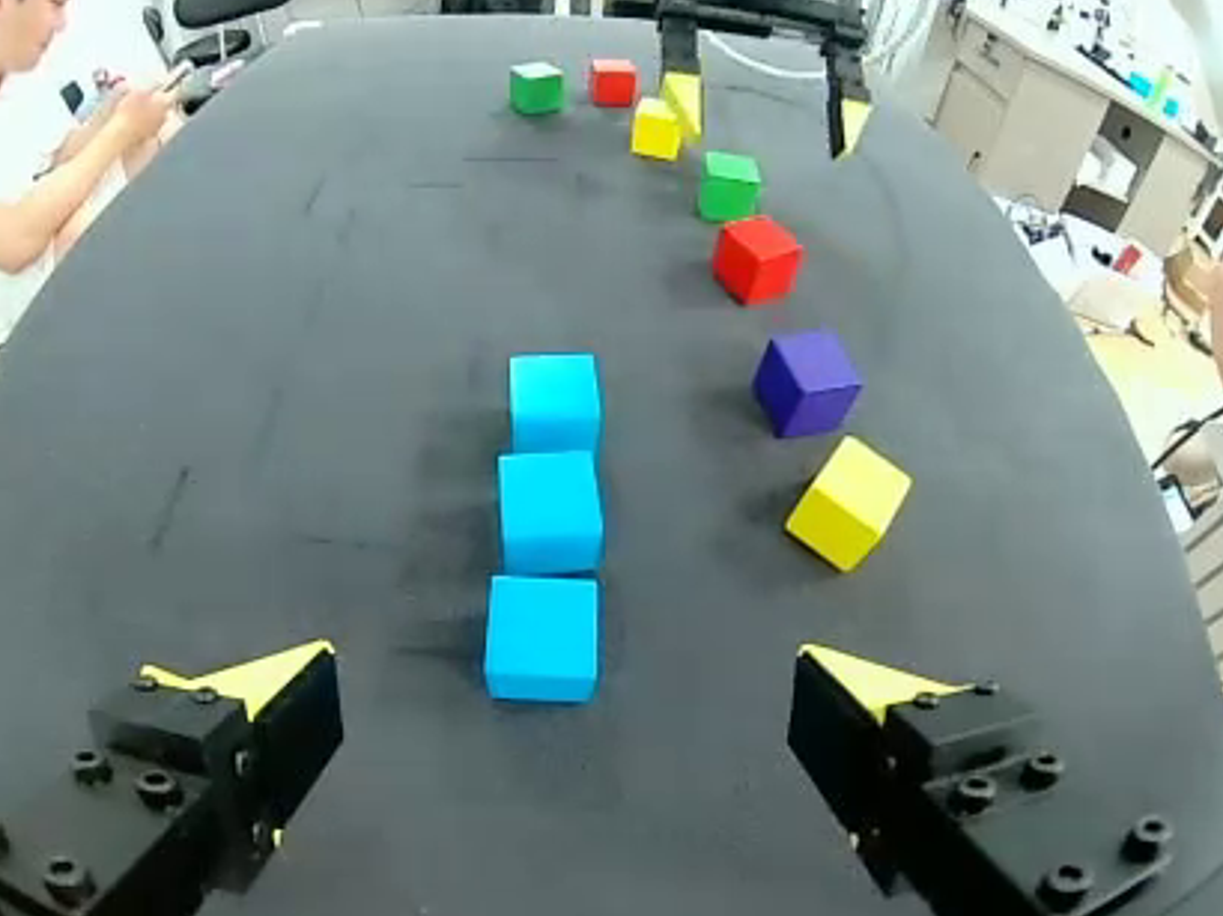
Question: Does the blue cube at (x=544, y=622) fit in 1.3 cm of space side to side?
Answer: No.

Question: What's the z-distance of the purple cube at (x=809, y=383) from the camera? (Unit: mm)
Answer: Approximately 229 mm.

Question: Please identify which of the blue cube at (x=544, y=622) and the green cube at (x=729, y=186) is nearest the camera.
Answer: The blue cube.

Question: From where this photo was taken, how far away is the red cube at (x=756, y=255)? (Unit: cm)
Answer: Approximately 28 cm.

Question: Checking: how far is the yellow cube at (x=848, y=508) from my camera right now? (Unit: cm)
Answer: Approximately 20 cm.

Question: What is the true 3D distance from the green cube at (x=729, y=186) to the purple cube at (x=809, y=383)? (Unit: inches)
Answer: Approximately 6 in.

